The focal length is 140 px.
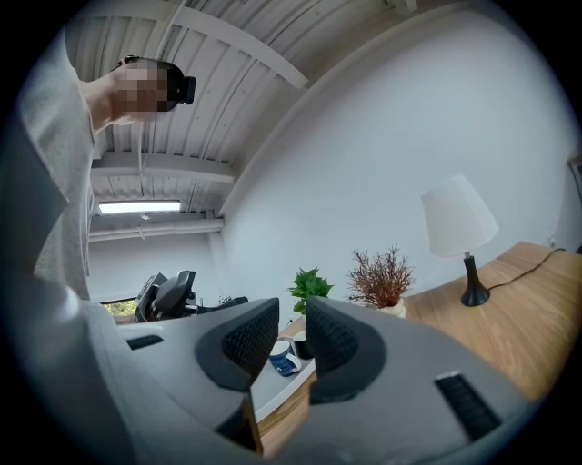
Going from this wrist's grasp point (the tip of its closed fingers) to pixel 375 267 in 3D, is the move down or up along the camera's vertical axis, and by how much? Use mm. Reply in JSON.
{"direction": "down", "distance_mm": 67}

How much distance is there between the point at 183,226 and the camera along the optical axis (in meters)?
2.418

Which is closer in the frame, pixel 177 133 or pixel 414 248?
pixel 414 248

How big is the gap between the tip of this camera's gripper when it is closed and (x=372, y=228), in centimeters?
103.2

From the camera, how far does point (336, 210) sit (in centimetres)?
112.3

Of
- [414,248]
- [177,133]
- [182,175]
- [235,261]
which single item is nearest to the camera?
[414,248]

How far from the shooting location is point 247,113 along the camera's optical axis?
1.461m

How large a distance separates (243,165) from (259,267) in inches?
62.84

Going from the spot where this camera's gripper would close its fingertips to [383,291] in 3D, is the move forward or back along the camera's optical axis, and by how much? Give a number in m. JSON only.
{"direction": "forward", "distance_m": 0.248}

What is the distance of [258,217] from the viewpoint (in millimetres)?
1912

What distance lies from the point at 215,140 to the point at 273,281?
2.227m

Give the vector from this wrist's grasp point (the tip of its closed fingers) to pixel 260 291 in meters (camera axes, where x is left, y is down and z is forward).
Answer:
(0.471, 0.892, 1.945)

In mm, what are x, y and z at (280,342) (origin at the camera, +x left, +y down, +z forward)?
(31, 345, 356)

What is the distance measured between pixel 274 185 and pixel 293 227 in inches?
23.36

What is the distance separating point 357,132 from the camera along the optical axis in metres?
0.894

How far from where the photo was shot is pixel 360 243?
1005 mm

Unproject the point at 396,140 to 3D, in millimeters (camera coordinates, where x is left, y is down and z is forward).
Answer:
(-744, -642, 709)

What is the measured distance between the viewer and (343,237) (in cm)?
110.7

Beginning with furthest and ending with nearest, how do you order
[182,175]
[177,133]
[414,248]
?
1. [182,175]
2. [177,133]
3. [414,248]

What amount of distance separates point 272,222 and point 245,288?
59.46 inches

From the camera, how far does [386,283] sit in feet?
1.140

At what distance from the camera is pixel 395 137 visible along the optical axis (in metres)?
0.713

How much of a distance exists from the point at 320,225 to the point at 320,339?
47.25 inches

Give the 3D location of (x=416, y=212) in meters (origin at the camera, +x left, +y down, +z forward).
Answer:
(-0.824, -0.123, 0.703)

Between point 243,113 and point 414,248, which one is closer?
point 414,248

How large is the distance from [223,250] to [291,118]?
2948 millimetres

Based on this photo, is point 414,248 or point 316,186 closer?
point 414,248
